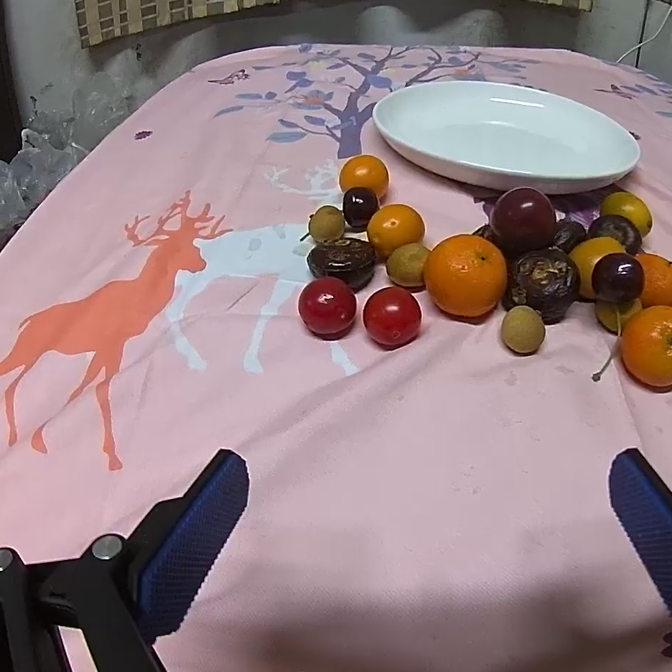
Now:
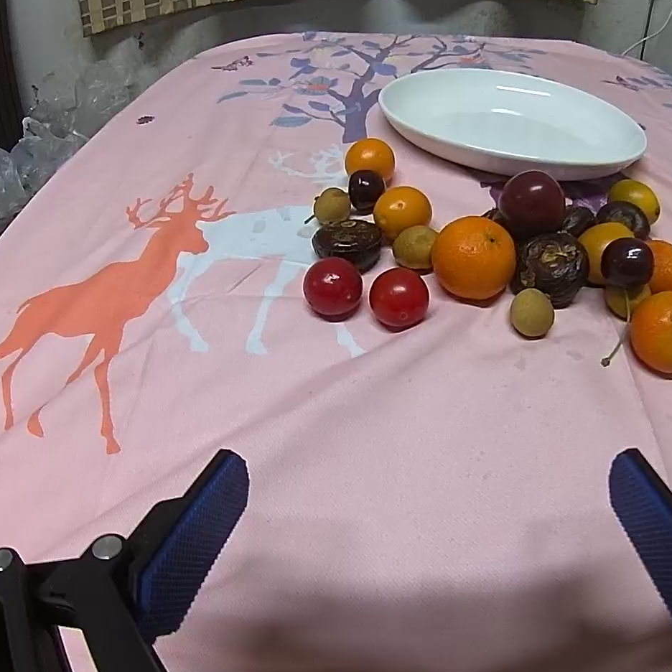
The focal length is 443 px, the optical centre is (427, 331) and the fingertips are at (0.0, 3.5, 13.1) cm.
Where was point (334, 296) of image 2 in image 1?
[328, 315]
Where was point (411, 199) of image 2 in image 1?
[403, 217]
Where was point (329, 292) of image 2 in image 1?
[324, 311]
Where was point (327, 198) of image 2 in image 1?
[322, 216]
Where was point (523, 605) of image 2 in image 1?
[515, 612]
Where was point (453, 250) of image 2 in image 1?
[444, 268]
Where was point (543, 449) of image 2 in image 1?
[532, 462]
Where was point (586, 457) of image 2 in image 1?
[574, 470]
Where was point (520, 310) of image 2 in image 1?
[511, 326]
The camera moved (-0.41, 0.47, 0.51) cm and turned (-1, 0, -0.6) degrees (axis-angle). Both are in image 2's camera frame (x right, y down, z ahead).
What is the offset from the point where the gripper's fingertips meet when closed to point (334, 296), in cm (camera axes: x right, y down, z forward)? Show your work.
Same point in image 1: (328, 315)
Lens distortion: small
Corrected for the turn = (328, 315) rotated by (1, 0, 0.6) degrees = (328, 306)
Parallax in y = 306 - 296 = 10 px
Pixels from centre = 306 - 331 = -25 px
Depth = (focal length * move down - pixels from centre * move ahead) / parallax = (443 * 0.47 - (-25) * 0.51) / 10 = (208.21 - (-12.75)) / 10 = 220.96 / 10 = 22.1 cm
Right of the camera ≈ -4.8 cm
Down from the camera ≈ -1.8 cm
Offset = (right, down, depth) - fingertips = (-4.8, -1.8, 22.1) - (0.0, 3.5, 13.1) = (-4.8, -5.3, 9.0) cm
Would closing now pinch that exact spot? no
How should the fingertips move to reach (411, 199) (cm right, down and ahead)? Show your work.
Same point in image 1: (403, 217)
Lens distortion: small
Corrected for the turn = (403, 217) rotated by (1, 0, 0.6) degrees = (404, 208)
Parallax in y = 208 - 199 = 9 px, too small to triangulate
Depth ≈ 25.8 cm
Right of the camera ≈ -1.0 cm
Down from the camera ≈ -8.0 cm
Offset = (right, down, depth) - fingertips = (-1.0, -8.0, 25.8) - (0.0, 3.5, 13.1) = (-1.0, -11.5, 12.7) cm
Would closing now pinch that exact spot? no
